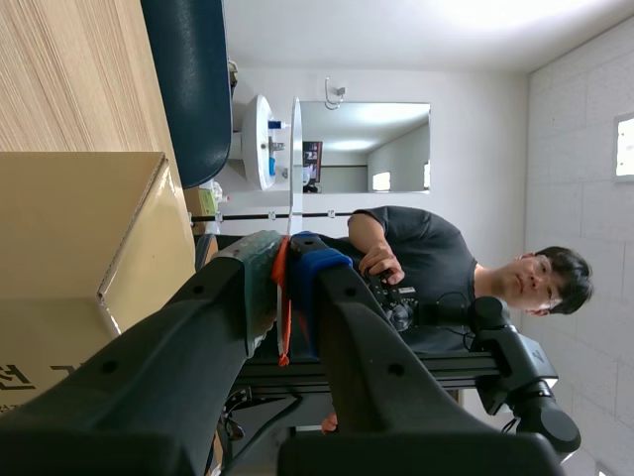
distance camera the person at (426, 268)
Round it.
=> Roughly 3 feet
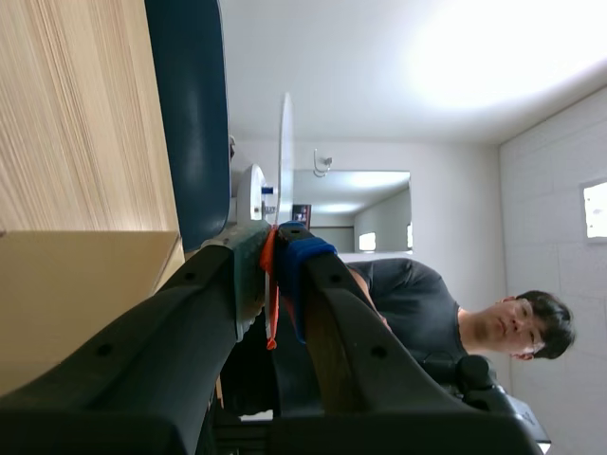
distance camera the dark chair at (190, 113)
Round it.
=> Roughly 2 feet
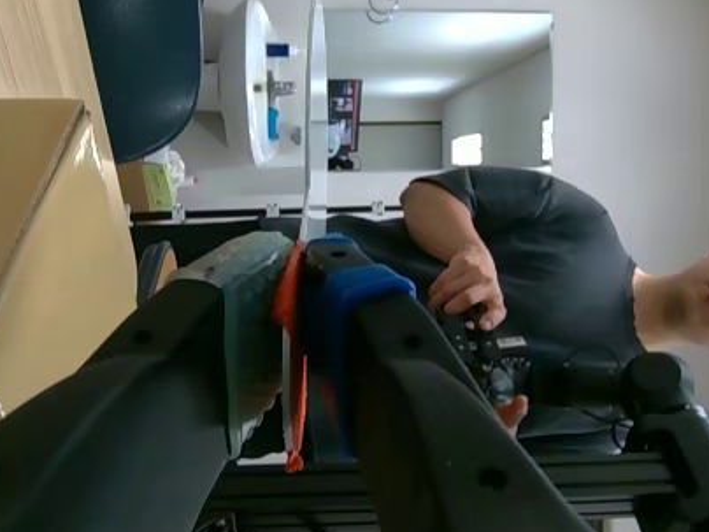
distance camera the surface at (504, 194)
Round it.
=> Roughly 4 feet
